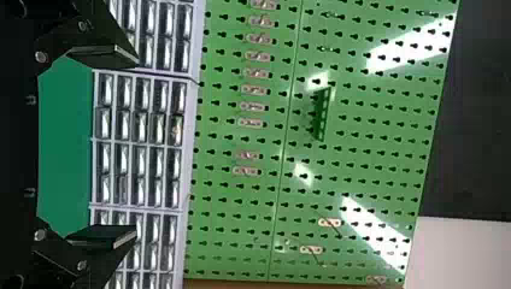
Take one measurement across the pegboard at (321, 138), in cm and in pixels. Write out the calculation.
Actual span ≈ 75.4 cm
Endpoints: (198, 129), (429, 147)
Span in the image = √((429 - 198)² + (147 - 129)²) = 232 px
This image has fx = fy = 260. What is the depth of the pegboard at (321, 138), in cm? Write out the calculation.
Distance from the camera = focal length · actual span / span in the image = 260 · 75.4 / 232 = 84.5 cm
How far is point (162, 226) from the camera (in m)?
0.654
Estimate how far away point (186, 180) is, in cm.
70.4
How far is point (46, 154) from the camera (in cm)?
47.9
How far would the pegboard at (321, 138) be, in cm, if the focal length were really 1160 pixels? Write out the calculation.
Distance from the camera = focal length · actual span / span in the image = 1160 · 75.4 / 232 = 377.0 cm
